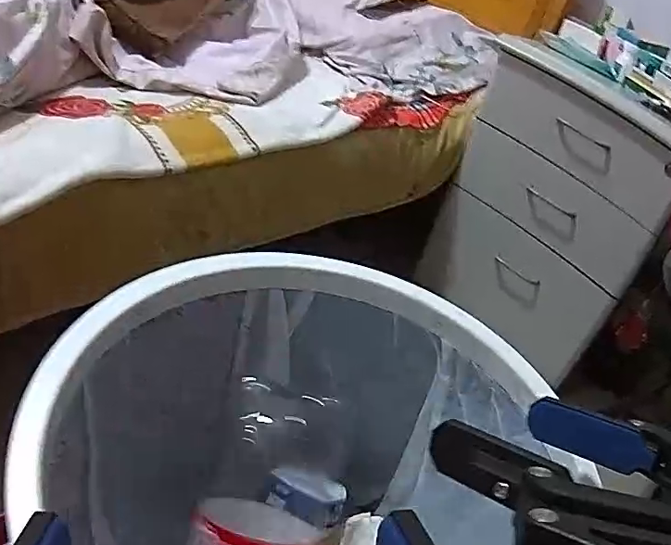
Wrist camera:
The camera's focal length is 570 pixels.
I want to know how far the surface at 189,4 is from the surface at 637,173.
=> 0.763 metres
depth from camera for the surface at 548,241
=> 0.969 metres
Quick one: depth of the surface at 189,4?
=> 0.852 metres
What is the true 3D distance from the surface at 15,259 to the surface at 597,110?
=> 0.858 metres
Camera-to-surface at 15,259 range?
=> 0.507 metres
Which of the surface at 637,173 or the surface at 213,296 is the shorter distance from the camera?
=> the surface at 213,296
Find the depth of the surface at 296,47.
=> 0.932 metres
